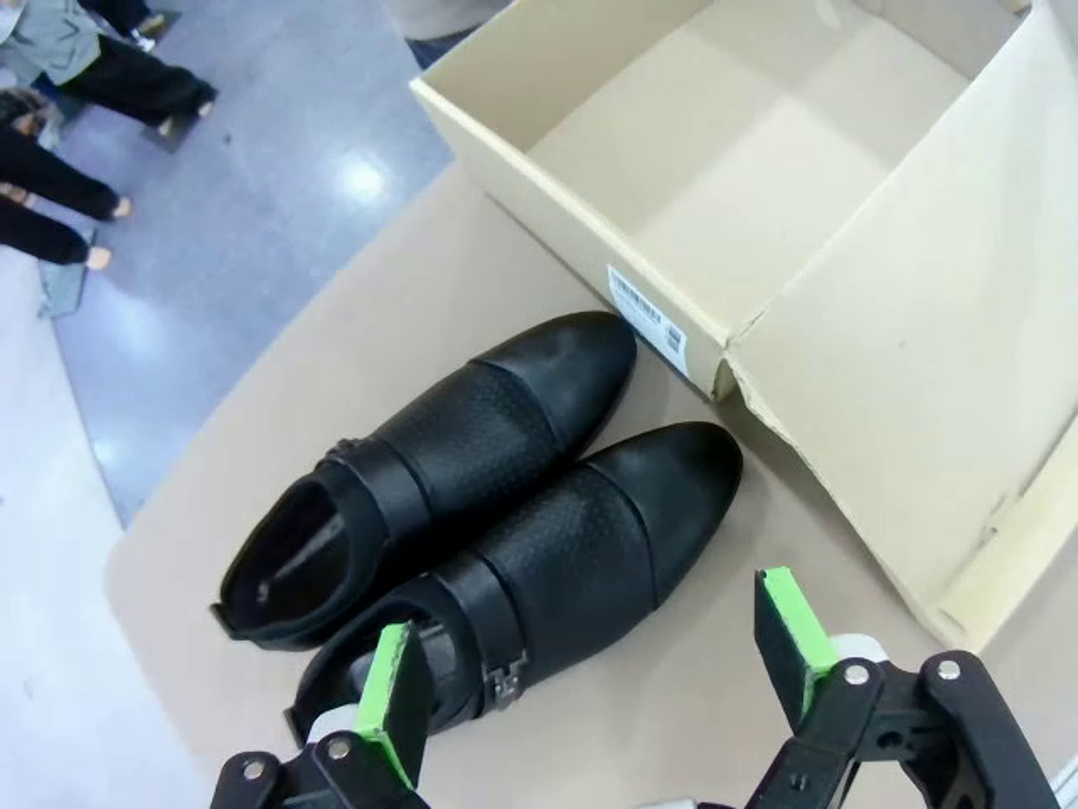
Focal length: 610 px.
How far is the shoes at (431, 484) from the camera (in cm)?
32.3
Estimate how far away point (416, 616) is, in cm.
26.6
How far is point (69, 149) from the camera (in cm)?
188.4
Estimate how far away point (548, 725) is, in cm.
33.1
